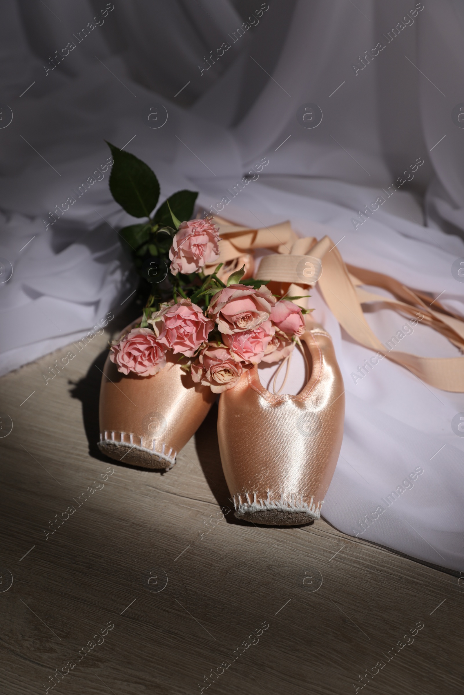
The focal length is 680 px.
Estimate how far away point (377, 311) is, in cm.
62.2
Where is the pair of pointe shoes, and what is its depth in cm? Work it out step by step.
Position in the image: (247, 430)
Edge pixels: (101, 409), (339, 447)
Span in the image = √((339 - 101)² + (447 - 409)²) = 241 px
Actual span ≈ 16.9 cm
Distance from the camera = focal length × actual span / span in the image = 680 × 16.9 / 241 = 47.7 cm
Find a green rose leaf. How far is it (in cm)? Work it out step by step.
Position in the image: (133, 183)
Edge pixels: (110, 142), (148, 216)
Span in the image = √((148 - 110)² + (216 - 142)²) = 83 px
Actual span ≈ 6.6 cm
Distance from the camera = focal length × actual span / span in the image = 680 × 6.6 / 83 = 54.1 cm
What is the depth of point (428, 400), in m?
0.551
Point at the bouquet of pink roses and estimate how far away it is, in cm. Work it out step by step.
Position in the image: (193, 295)
Edge pixels: (110, 145), (241, 372)
Span in the image = √((241 - 110)² + (372 - 145)²) = 262 px
Actual span ≈ 18.2 cm
Distance from the camera = focal length × actual span / span in the image = 680 × 18.2 / 262 = 47.2 cm
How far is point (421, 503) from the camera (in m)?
0.488
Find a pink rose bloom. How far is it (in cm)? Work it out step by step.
Position in the image: (241, 308)
Edge pixels: (210, 315), (275, 299)
Span in the image = √((275 - 210)² + (315 - 299)²) = 67 px
Actual span ≈ 4.3 cm
Distance from the camera = focal length × actual span / span in the image = 680 × 4.3 / 67 = 43.6 cm
